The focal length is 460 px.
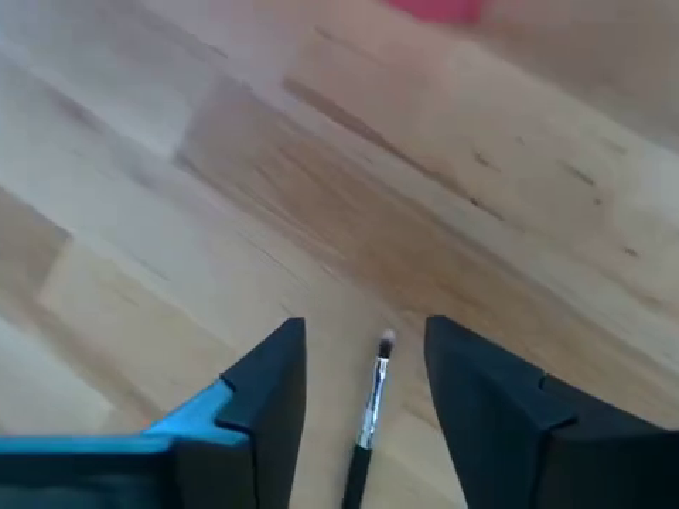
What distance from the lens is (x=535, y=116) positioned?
15.2cm

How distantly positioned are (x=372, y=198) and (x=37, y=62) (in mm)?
142

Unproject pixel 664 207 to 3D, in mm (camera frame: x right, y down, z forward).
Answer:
(103, -15, 146)

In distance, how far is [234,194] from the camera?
16.4 centimetres

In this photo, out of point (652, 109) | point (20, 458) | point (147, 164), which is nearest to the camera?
point (20, 458)

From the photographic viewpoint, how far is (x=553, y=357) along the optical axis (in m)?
0.150

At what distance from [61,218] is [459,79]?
155mm

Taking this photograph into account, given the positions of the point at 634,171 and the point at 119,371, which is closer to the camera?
the point at 634,171

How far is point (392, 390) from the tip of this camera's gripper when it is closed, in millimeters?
56

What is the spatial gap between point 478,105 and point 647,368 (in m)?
0.101

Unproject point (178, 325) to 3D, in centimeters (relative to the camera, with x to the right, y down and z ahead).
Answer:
(-5.9, 2.6, 16.7)

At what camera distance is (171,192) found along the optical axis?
6.60 inches

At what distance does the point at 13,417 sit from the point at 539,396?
0.642ft

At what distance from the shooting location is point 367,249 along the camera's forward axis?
0.519 ft

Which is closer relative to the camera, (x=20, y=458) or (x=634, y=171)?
(x=20, y=458)

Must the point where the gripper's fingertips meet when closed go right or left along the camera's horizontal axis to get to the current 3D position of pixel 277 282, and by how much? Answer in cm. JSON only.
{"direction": "left", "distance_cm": 3.0}

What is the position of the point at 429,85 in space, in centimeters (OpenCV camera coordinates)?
(3.0, -5.7, 15.6)

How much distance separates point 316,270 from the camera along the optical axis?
16.0cm

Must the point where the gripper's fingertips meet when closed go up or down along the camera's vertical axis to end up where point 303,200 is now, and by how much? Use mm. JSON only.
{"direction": "up", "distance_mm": 37}

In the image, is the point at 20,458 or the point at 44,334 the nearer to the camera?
the point at 20,458

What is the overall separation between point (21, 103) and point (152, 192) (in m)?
0.067

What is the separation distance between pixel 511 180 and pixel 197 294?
0.116 meters

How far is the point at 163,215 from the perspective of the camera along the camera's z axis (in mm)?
168

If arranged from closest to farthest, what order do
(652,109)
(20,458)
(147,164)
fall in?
1. (20,458)
2. (652,109)
3. (147,164)

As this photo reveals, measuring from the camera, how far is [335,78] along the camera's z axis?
160 mm

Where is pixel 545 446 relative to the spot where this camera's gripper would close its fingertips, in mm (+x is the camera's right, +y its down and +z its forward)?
(18, 6, -51)

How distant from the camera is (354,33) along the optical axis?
0.159 metres
